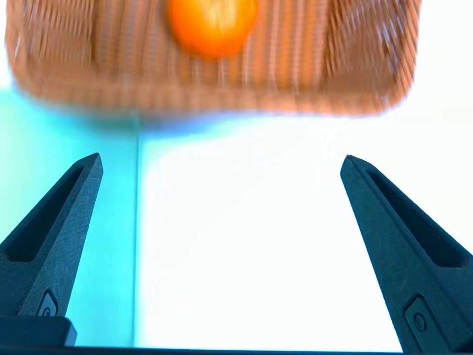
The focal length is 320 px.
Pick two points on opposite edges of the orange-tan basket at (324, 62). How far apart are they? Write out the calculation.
True size ≈ 30.3 cm
Opposite edges: (9, 57), (415, 57)
Size in pixels = 415 − 9 = 406 px
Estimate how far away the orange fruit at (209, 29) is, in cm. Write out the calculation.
True size ≈ 7.7 cm
Opposite edges: (171, 29), (252, 29)
Size in pixels = 252 − 171 = 81 px
Distance = focal length × true size / size in pixels = 320 × 7.7 / 81 = 30.4 cm
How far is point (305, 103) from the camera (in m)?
0.239
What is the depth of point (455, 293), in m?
0.067
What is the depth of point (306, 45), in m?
0.314
